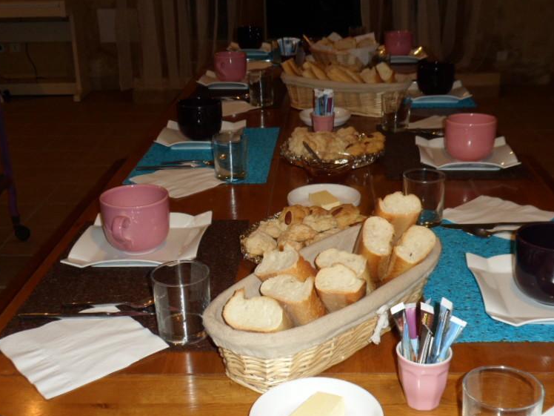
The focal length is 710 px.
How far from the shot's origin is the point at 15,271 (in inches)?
115

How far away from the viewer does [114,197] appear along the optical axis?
128 cm

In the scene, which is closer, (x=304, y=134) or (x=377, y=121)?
(x=304, y=134)

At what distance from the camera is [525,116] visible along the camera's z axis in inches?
194

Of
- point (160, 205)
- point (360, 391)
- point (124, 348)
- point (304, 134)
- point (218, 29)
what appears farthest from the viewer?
point (218, 29)

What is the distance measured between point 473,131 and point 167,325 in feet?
3.08

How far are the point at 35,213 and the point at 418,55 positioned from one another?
1.99 meters

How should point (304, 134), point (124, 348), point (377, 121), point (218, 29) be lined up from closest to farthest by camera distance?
point (124, 348) → point (304, 134) → point (377, 121) → point (218, 29)

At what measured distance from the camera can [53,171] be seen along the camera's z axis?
4121 millimetres

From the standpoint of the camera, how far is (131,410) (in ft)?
2.77

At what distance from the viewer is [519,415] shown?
71 cm

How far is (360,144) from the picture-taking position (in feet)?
5.56

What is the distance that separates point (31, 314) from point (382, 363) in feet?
1.68

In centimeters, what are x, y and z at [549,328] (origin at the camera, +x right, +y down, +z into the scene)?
(39, 17, 98)

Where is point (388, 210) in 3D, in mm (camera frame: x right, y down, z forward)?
(166, 4, 1047)

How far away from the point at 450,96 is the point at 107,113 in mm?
3581

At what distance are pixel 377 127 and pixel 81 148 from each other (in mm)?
2947

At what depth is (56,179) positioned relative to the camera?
4.00 metres

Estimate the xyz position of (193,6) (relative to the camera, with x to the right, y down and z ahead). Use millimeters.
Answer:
(-655, -1589, 5669)

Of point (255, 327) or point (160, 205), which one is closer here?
point (255, 327)

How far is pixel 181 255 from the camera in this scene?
1.22 metres

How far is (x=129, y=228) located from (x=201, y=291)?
0.25 metres

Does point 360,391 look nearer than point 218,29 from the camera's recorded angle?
Yes
